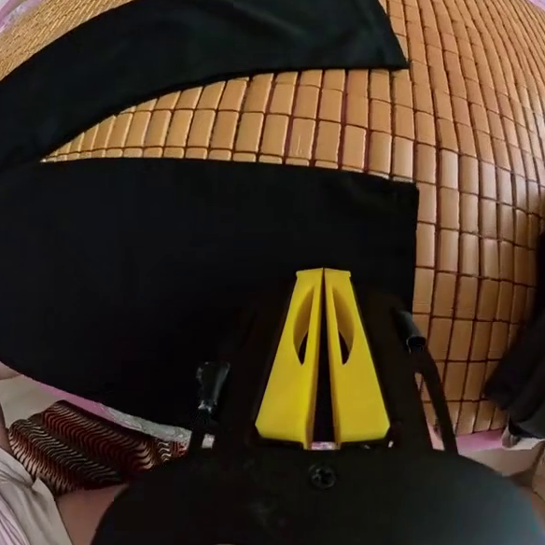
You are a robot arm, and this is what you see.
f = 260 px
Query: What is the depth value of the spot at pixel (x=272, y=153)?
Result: Estimated at 0.211 m.
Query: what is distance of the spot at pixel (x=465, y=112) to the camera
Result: Its depth is about 0.192 m.
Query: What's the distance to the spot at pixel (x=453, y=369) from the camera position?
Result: That's 0.188 m.
